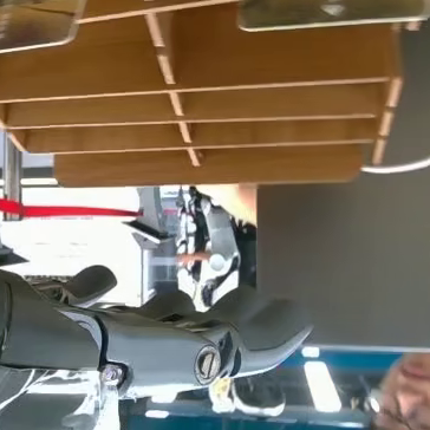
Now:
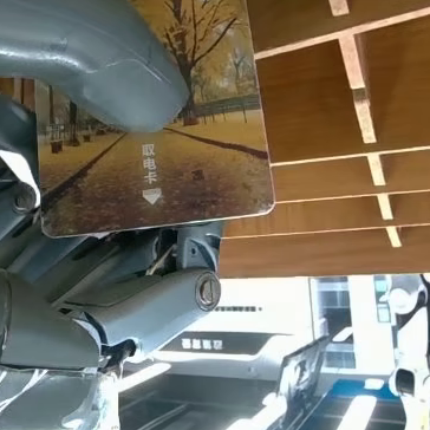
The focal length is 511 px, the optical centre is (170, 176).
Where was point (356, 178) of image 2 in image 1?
[163, 108]
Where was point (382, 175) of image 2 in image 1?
[180, 108]
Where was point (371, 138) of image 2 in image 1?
[170, 80]
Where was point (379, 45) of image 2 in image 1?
[187, 20]
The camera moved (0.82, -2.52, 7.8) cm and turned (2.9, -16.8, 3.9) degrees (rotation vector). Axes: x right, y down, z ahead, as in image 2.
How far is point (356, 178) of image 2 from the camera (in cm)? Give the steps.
Same point in image 1: (163, 108)
Lens distortion: small
Without the rotation = (163, 108) rotated by (-2.9, 16.8, -3.9) degrees = (312, 128)
Parallax in y = 128 - 178 = -50 px
Pixels from centre = 128 - 176 = -48 px
Depth = (focal length × move down - pixels from centre × move ahead) / parallax = (511 × (-2.52) - (-48) × 7.8) / (-50) = (-1287.72 - (-374.4)) / (-50) = -913.32 / (-50) = 18.3 cm
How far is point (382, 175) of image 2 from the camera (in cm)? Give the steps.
Same point in image 1: (180, 108)
Lens distortion: small
Without the rotation = (180, 108) rotated by (-2.9, 16.8, -3.9) degrees = (331, 126)
Parallax in x = 331 - 382 = -51 px
Pixels from centre = 331 - 170 = 161 px
Depth = (focal length × move right - pixels from centre × move ahead) / parallax = (511 × 0.82 - 161 × 7.8) / (-51) = (419.02 - 1255.8) / (-51) = -836.78 / (-51) = 16.4 cm
